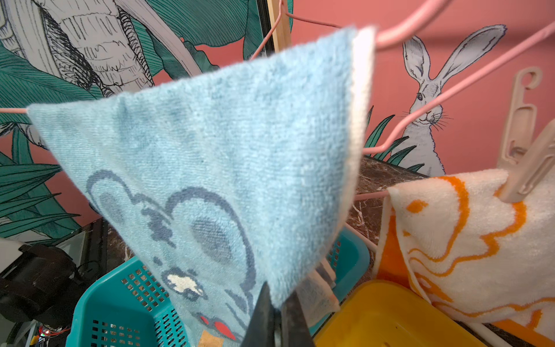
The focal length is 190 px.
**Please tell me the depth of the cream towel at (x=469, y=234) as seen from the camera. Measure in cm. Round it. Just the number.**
15

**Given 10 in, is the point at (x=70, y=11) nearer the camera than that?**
no

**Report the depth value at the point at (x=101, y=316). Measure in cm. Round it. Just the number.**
28

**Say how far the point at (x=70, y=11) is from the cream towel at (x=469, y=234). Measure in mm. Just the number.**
781

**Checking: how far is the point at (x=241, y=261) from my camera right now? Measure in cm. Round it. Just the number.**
11

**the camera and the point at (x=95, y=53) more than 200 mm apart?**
yes

